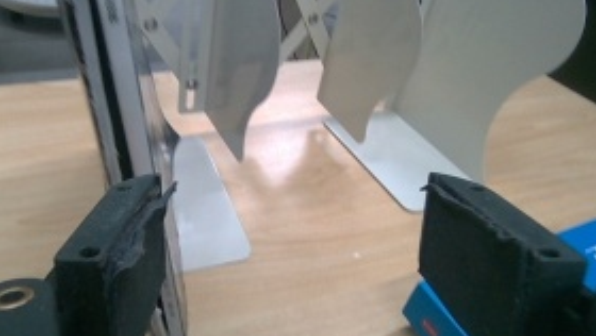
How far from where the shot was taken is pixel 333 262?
312mm

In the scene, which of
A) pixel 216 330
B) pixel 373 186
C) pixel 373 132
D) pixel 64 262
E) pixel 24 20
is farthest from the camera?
pixel 24 20

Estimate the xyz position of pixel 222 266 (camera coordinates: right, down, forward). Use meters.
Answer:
(-0.048, 0.063, 0.288)

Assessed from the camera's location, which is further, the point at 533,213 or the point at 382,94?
the point at 533,213

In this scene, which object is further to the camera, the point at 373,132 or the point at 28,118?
the point at 373,132

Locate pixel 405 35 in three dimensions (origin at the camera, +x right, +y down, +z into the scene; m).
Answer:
(0.073, -0.092, 0.330)

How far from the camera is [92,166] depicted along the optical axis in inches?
13.17

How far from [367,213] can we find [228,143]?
0.389 ft

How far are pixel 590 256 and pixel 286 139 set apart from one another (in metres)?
0.235

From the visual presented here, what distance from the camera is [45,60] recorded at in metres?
1.606

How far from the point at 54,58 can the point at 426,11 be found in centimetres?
160.3

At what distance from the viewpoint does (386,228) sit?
0.350 m

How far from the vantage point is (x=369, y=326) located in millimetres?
278

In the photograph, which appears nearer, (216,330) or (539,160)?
(216,330)

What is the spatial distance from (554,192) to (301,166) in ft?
0.764

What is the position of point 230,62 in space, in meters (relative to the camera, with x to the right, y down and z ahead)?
(-0.048, -0.075, 0.327)

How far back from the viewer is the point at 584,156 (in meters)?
0.503

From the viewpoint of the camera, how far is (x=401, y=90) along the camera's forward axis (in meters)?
0.477

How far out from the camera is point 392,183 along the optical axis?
392 millimetres

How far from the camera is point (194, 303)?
0.863 feet

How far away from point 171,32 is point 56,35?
68.32 inches

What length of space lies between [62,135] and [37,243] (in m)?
0.118

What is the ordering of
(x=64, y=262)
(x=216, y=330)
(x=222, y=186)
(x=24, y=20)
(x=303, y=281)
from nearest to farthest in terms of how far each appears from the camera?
(x=64, y=262) → (x=216, y=330) → (x=303, y=281) → (x=222, y=186) → (x=24, y=20)
